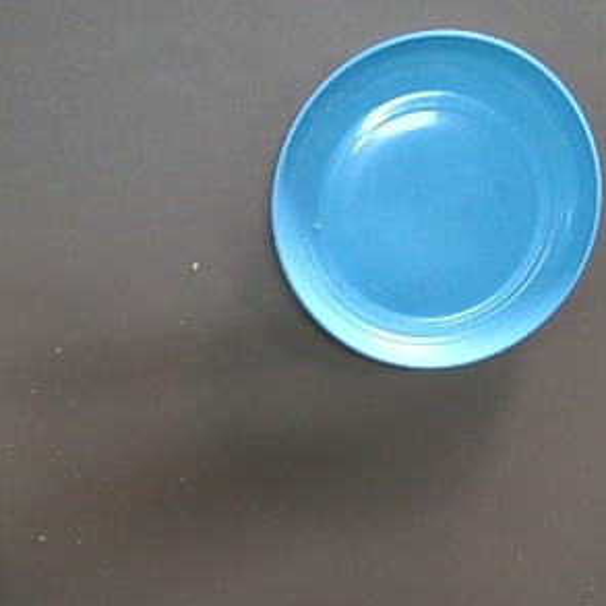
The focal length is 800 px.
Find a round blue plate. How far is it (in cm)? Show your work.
Location: (439, 183)
Endpoints: (437, 32), (437, 367)
Apparent size = 367 − 32 = 335 px
Real size ≈ 19.7 cm
Distance from the camera = focal length × real size / apparent size = 800 × 19.7 / 335 = 47.0 cm
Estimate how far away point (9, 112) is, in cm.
47.6
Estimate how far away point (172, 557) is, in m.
0.558
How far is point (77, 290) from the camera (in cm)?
50.6
